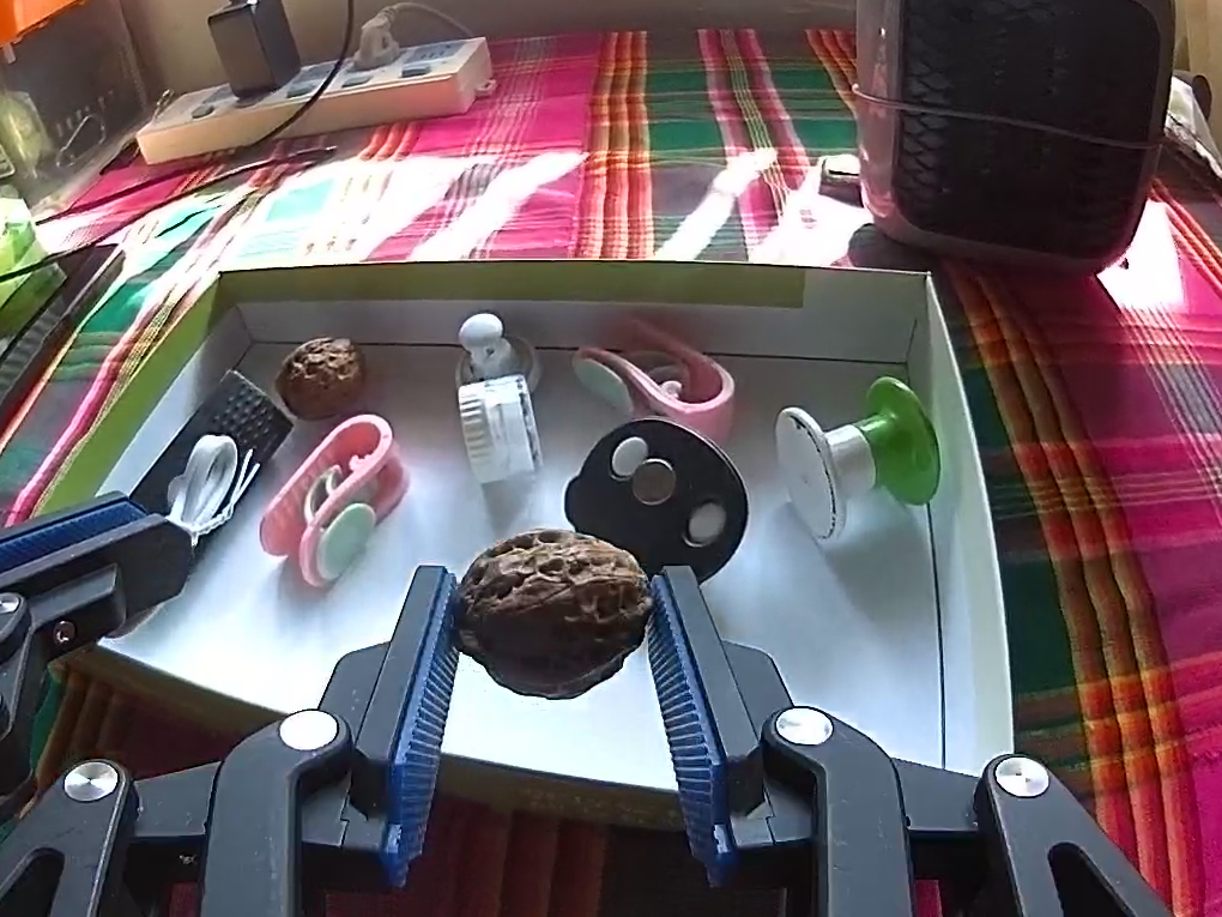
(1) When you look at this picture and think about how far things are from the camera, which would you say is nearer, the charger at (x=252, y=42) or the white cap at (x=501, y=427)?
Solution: The white cap.
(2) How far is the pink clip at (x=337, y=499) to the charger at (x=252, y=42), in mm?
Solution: About 373 mm.
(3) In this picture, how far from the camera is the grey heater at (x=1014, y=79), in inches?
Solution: About 7.4 in.
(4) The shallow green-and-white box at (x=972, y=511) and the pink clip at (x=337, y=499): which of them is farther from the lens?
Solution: The pink clip.
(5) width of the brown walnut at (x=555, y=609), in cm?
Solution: About 3.0 cm.
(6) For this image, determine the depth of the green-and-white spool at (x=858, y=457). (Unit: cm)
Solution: About 16.1 cm.
